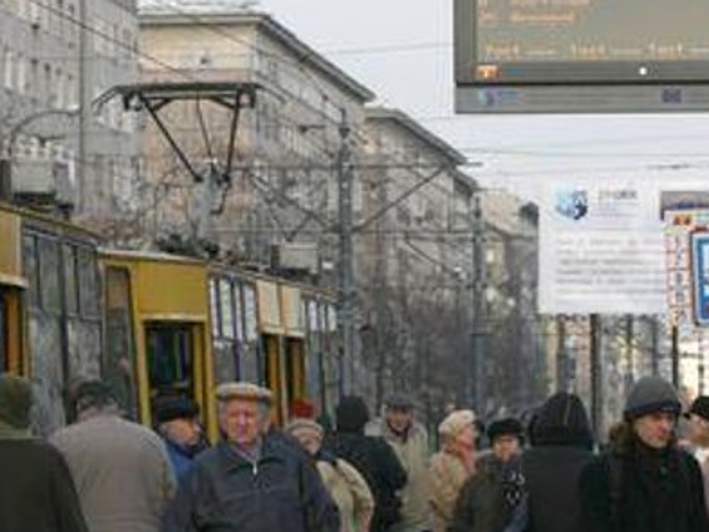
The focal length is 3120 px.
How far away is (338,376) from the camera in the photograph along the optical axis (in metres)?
39.6

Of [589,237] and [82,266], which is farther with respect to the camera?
[589,237]

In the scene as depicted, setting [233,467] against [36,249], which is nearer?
[233,467]

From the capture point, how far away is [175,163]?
7108 cm

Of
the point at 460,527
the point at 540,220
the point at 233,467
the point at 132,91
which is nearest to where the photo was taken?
the point at 233,467

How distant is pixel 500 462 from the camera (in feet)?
59.4

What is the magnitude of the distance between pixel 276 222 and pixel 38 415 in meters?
55.0

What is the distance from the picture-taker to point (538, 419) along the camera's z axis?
13477 mm

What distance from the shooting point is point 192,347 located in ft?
96.4

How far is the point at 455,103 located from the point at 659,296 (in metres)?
36.5

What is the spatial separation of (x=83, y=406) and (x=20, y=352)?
5477mm

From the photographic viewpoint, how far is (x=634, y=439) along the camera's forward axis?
12030 millimetres

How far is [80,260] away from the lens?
24.3m

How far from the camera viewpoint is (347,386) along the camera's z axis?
40.6 metres

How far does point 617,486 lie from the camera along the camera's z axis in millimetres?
11918

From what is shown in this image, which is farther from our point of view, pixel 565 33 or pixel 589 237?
pixel 589 237

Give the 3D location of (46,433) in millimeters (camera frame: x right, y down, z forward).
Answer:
(-2237, 1217, 22591)

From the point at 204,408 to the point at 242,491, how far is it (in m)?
17.0

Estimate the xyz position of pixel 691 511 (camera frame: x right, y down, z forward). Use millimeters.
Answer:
(1298, 944, 11961)

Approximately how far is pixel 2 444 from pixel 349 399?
9323 mm

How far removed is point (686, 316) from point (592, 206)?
26390 mm

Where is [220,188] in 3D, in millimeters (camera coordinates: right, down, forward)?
(-1797, -1044, 41976)

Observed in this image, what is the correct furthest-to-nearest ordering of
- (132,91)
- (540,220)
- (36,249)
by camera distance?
1. (540,220)
2. (132,91)
3. (36,249)
